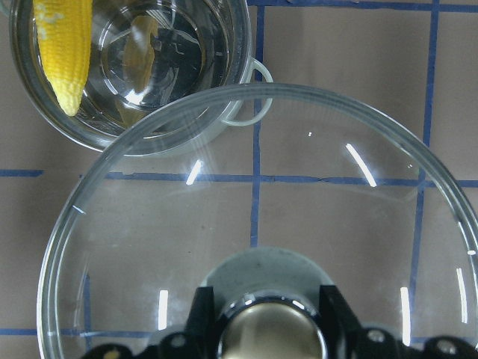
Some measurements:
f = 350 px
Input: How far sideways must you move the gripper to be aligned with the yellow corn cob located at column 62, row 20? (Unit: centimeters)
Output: 17.2 centimeters to the left
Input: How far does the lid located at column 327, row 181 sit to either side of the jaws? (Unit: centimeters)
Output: 11.0 centimeters to the right
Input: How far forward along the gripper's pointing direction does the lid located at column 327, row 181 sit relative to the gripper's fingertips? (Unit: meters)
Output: ~0.336 meters
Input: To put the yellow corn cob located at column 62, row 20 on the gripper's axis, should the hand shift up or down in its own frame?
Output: up
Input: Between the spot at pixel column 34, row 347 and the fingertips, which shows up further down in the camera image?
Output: the spot at pixel column 34, row 347
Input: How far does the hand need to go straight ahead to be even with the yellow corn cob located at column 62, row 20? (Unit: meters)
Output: ~0.170 meters
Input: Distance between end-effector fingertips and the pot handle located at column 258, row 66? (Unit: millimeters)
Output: ~266 millimeters
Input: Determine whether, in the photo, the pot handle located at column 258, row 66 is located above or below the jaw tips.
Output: above
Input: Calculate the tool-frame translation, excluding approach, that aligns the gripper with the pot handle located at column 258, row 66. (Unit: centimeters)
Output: 0.6 centimeters to the right; 15.1 centimeters up
